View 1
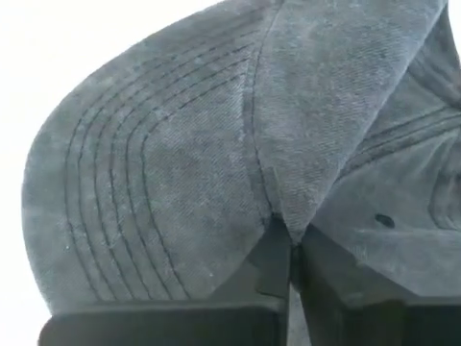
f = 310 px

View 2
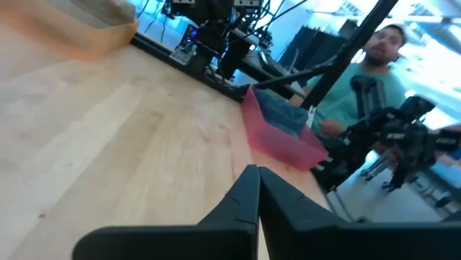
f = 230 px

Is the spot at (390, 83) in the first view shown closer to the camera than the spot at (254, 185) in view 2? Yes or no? no
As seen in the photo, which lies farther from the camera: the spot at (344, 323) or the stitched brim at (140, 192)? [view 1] the stitched brim at (140, 192)
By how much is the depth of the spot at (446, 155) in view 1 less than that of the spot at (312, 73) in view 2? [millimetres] 569 millimetres
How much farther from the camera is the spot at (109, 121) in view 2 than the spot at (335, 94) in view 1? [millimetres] 227 millimetres
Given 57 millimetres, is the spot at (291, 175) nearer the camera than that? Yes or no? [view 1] no
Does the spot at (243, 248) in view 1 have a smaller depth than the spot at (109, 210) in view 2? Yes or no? yes
